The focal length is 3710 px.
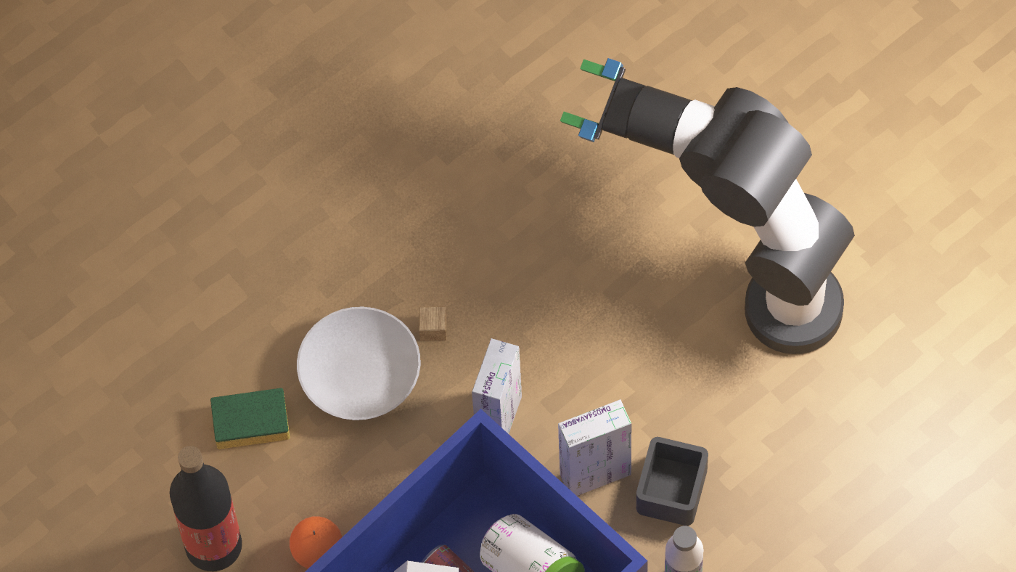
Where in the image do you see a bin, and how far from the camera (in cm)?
[672, 480], 492.7 cm

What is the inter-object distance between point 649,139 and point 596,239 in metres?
0.318

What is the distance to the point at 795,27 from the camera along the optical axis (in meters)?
5.219

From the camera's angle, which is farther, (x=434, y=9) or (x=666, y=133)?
(x=434, y=9)

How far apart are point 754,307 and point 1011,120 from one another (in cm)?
47.3

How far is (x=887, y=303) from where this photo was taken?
5033 mm

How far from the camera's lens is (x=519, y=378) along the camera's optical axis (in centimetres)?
491.9

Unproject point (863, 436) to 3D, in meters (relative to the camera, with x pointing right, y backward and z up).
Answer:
(0.475, -4.951, -0.201)

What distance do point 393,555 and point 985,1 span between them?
1.168m

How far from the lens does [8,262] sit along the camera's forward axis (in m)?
5.094

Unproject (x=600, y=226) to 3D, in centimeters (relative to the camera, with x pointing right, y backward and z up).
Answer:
(12.7, -509.4, 8.1)

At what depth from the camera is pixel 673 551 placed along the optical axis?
15.605 ft

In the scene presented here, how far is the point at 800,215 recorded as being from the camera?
4.771 m

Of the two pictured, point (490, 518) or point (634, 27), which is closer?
point (490, 518)

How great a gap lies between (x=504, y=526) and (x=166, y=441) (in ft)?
1.653

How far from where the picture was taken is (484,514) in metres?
4.914

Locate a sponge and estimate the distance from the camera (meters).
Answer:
(250, 418), 4.951 meters

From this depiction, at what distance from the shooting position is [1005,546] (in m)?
4.879
